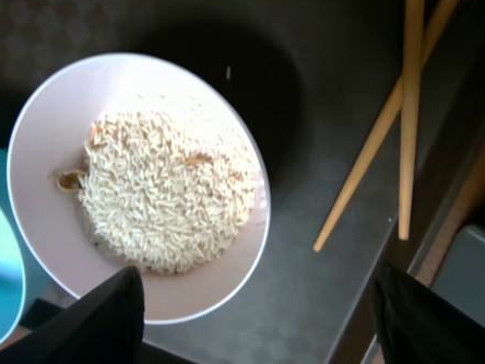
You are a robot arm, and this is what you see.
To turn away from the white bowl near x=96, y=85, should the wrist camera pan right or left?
right
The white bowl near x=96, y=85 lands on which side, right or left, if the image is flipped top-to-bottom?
left
